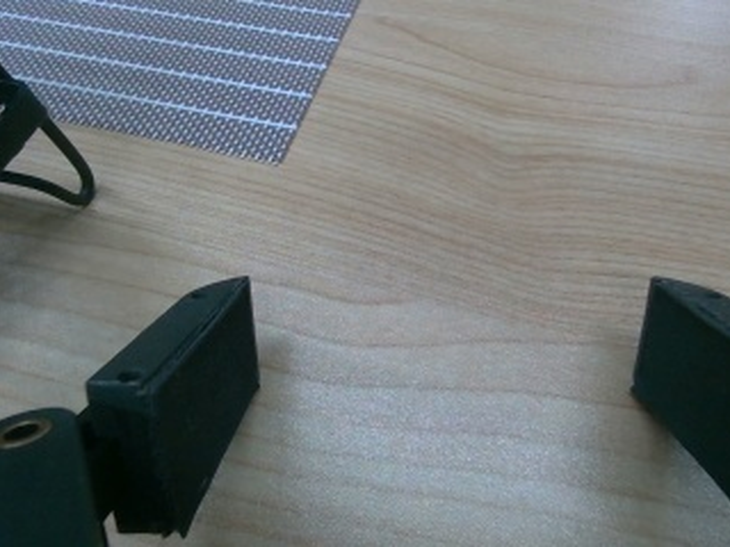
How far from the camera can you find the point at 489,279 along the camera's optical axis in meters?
0.112

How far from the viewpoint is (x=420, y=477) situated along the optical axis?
0.093 meters

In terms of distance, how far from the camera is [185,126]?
0.141 metres

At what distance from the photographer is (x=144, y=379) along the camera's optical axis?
6.3cm

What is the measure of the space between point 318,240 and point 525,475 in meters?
0.068

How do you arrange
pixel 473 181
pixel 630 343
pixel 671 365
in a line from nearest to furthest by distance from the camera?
pixel 671 365 < pixel 630 343 < pixel 473 181

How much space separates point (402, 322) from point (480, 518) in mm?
41

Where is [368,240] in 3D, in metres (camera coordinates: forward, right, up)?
(0.119, 0.001, 0.008)

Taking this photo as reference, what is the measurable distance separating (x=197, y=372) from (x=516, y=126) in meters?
0.105

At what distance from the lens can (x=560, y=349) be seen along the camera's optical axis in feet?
0.338

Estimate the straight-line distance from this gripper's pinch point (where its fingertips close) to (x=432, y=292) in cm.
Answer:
0.3

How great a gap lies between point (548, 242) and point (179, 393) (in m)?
0.087

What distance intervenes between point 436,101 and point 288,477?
104mm

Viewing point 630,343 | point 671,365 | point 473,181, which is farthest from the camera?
point 473,181

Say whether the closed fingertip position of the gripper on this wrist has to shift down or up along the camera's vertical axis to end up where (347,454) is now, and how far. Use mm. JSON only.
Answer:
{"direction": "down", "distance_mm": 29}

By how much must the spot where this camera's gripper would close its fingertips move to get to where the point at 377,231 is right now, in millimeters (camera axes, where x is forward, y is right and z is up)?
(9, -15, 17)

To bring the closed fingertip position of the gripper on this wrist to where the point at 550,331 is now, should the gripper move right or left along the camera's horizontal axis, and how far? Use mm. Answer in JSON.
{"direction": "right", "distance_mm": 23}

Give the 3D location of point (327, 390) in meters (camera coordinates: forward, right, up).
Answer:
(0.103, -0.007, -0.024)

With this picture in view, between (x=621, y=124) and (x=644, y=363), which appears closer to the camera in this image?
(x=644, y=363)

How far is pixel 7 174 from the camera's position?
0.389ft

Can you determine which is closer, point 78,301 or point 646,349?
point 646,349

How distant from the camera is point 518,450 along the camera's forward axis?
9.4 centimetres

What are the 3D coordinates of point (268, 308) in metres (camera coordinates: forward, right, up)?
(0.113, -0.021, -0.008)

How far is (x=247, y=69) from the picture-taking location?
0.494 ft

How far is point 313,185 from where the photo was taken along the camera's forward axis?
128 mm

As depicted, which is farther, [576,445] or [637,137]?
[637,137]

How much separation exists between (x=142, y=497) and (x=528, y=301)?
8.1cm
